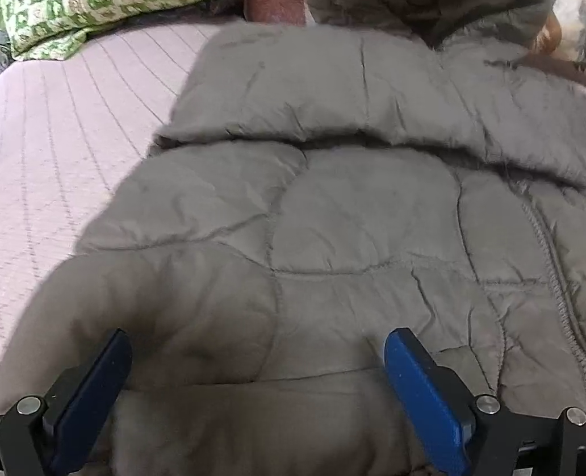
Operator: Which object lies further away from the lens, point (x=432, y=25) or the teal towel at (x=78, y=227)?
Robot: teal towel not found
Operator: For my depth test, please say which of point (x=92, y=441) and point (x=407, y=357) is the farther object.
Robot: point (x=407, y=357)
